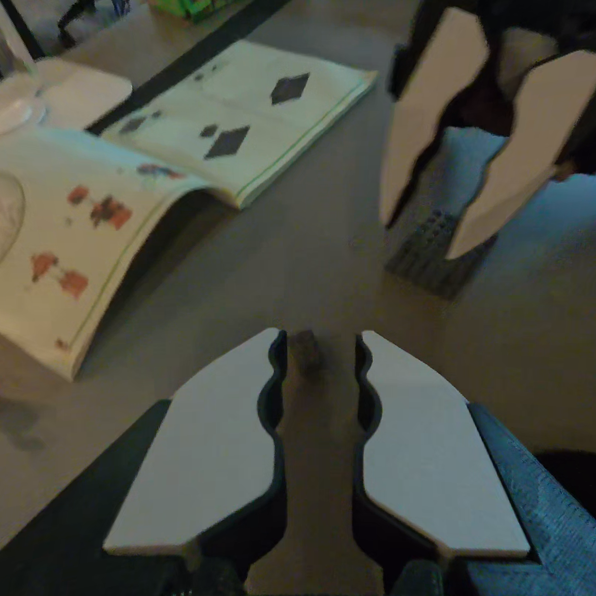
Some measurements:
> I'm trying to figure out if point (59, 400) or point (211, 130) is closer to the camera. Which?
Point (59, 400)
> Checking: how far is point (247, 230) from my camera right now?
30.6 cm
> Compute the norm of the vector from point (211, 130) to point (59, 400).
26.2 cm
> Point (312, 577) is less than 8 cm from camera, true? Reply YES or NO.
NO
